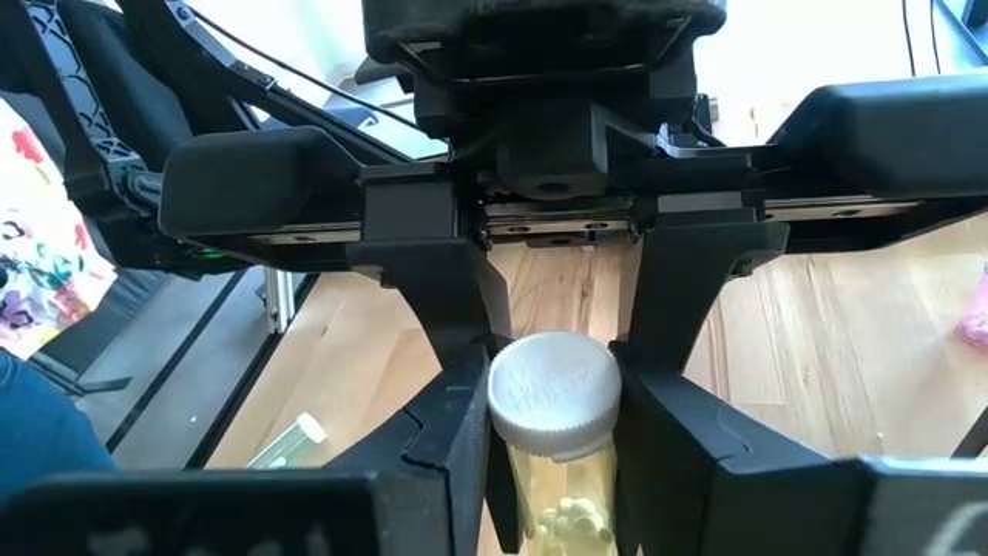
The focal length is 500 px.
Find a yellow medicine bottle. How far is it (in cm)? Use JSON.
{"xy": [553, 462], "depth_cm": 9.0}
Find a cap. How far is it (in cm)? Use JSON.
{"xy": [553, 393], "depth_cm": 9.1}
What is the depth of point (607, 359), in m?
0.096
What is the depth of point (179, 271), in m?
0.698
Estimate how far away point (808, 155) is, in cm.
10.6
